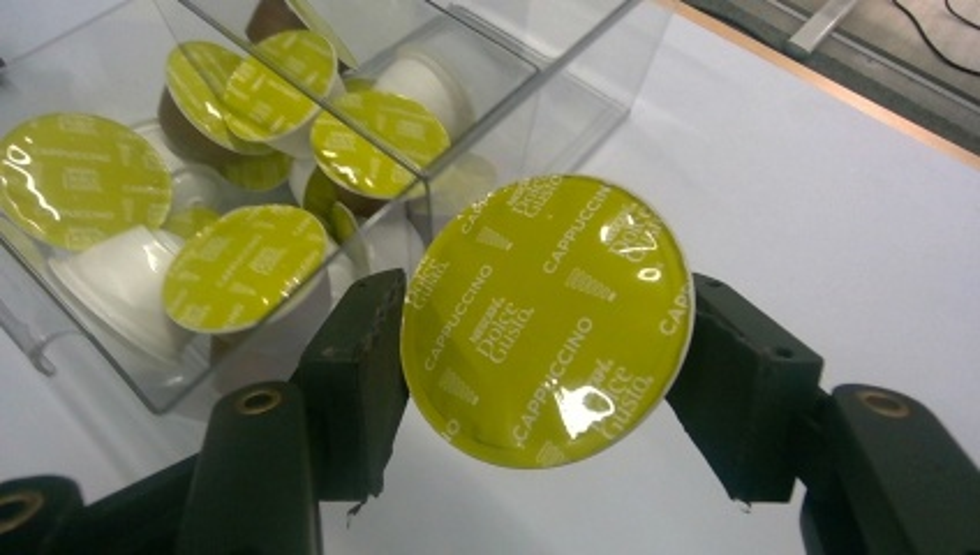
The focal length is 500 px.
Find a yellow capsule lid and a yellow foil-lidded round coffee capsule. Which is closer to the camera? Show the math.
Yellow capsule lid: pixel (257, 253), depth ≈ 16.1 cm
Yellow foil-lidded round coffee capsule: pixel (548, 317), depth ≈ 7.5 cm
Comparison: 7.5 < 16.1
Closer to the camera: yellow foil-lidded round coffee capsule
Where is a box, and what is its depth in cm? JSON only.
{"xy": [546, 82], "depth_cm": 18.2}
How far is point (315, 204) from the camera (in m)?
0.216
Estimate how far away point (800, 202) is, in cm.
30.3
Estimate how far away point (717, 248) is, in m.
0.283
